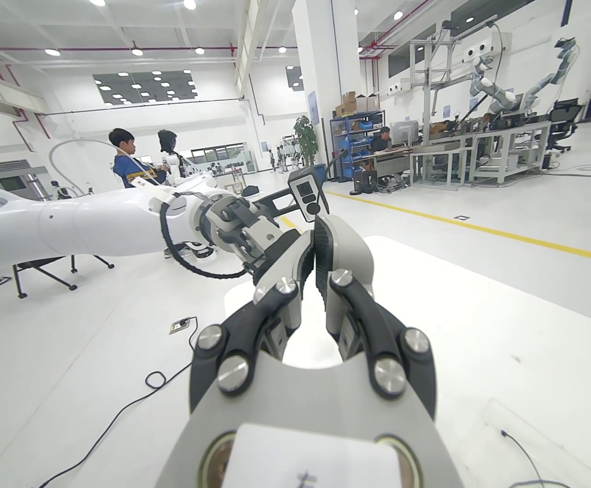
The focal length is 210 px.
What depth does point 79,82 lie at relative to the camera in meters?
5.155

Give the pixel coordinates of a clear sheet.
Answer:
(530, 429)

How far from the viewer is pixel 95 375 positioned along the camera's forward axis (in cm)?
122.3

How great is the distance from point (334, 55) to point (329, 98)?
868 millimetres

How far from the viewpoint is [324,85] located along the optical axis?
4665 millimetres

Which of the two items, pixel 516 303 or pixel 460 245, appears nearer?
pixel 516 303

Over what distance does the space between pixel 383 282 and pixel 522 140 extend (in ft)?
15.802

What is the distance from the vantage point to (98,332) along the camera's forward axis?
159.5 cm

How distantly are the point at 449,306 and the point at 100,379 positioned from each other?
1.839 m

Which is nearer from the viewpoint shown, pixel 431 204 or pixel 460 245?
pixel 460 245

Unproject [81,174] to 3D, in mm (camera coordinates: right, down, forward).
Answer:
(-6023, -1385, 5344)

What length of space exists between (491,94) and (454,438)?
4087mm

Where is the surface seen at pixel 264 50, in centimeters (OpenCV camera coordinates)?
(-148.0, -536.6, 621.5)

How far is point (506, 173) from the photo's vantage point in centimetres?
317.0

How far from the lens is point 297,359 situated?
37.6cm

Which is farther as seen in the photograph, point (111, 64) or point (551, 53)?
point (111, 64)

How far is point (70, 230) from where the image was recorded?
0.294m

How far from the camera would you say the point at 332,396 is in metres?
0.054
